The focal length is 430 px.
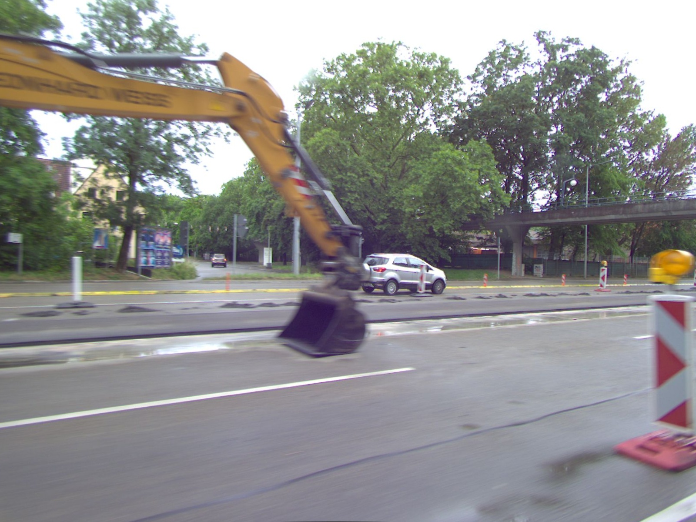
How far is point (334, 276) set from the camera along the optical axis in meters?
7.14

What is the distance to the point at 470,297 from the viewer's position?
50.4 ft

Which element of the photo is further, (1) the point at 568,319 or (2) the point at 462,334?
(1) the point at 568,319

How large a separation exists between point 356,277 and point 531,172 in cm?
4244

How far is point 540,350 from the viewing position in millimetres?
7225

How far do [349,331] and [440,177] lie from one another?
33.9 metres

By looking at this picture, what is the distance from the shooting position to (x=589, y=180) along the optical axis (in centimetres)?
4247

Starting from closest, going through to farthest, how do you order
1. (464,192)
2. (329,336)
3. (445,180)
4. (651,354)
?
(651,354) → (329,336) → (464,192) → (445,180)

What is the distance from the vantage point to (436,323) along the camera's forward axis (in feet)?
33.5

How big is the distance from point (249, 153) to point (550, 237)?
163 ft

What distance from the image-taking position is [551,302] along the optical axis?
48.9 ft

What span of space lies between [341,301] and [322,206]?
1506 mm

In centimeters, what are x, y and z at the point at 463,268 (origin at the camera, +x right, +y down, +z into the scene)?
(1089, 72, 4114)

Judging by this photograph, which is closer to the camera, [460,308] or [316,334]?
[316,334]

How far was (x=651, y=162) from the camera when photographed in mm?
47913

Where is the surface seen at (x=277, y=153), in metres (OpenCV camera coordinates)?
(-1.10, -1.59, 6.60)

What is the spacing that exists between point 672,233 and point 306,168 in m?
59.2

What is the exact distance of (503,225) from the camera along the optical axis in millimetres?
45412

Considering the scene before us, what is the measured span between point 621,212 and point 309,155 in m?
33.4

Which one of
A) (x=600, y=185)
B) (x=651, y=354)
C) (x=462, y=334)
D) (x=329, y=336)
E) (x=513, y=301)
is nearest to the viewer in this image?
(x=651, y=354)

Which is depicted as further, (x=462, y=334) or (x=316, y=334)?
(x=462, y=334)

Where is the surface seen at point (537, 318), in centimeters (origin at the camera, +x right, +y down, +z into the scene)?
(516, 150, 1180)

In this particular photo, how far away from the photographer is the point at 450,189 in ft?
110
